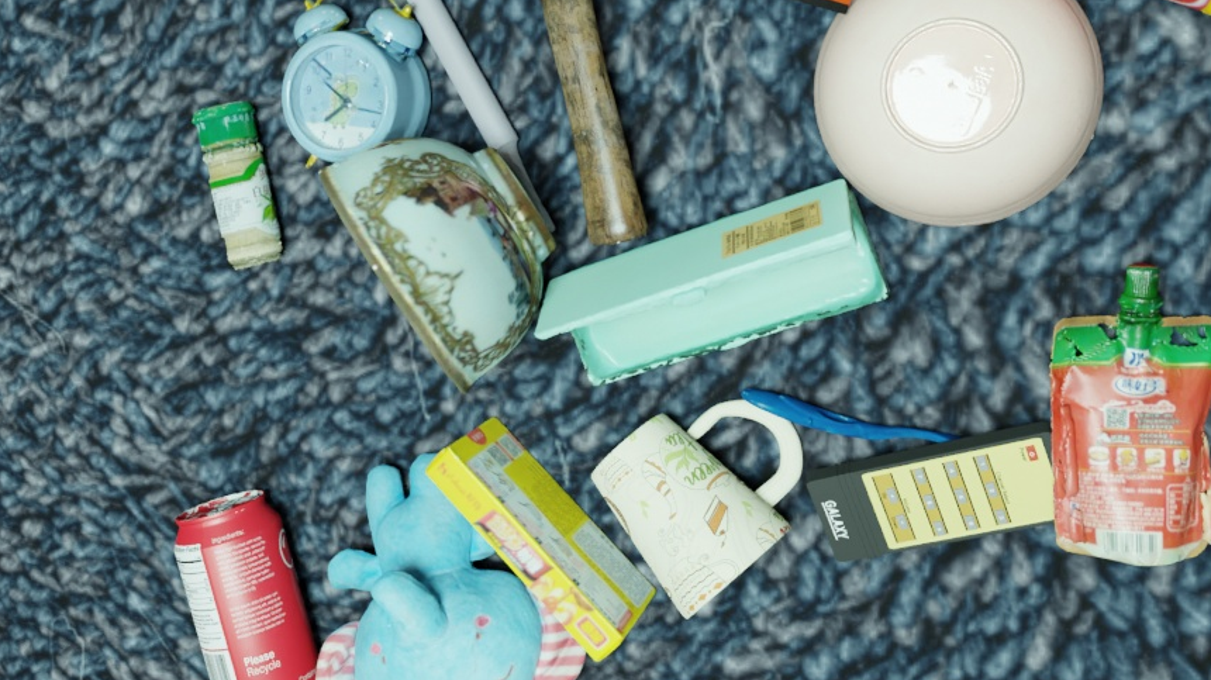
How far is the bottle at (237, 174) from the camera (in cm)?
86.9
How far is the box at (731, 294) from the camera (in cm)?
73.0
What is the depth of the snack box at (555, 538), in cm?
79.4
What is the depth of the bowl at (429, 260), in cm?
76.3
